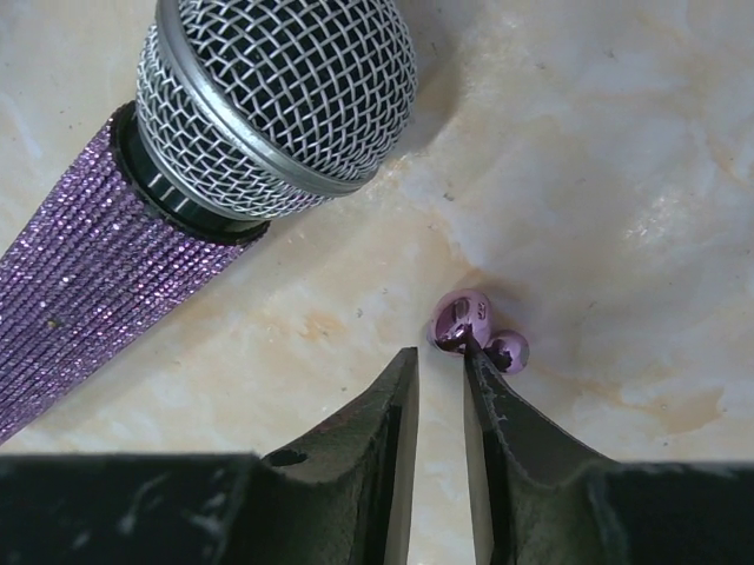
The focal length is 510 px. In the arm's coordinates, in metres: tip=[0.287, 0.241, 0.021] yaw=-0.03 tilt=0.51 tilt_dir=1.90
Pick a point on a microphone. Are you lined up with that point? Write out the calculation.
Microphone: at (258, 128)
Spot straight below the gripper: (441, 356)
Gap right in the picture: about -0.022 m
Gap up in the picture: about 0.067 m
Picture right, in the arm's axes = (cos(yaw), sin(yaw)) = (cos(-0.03), sin(-0.03)) = (1.000, -0.030)
Picture up, in the arm's axes = (-sin(yaw), cos(yaw)) = (0.030, 1.000)
Move = gap right * picture right + gap up * picture up = -0.022 * (1.000, -0.030) + 0.067 * (0.030, 1.000) = (-0.020, 0.068) m
Target = tip + move = (0.287, 0.241) + (-0.020, 0.068) = (0.267, 0.309) m
Distance to move = sqrt((-0.020)^2 + 0.068^2) = 0.071 m
Lined up (within 0.02 m)? 0.071 >= 0.02, so no
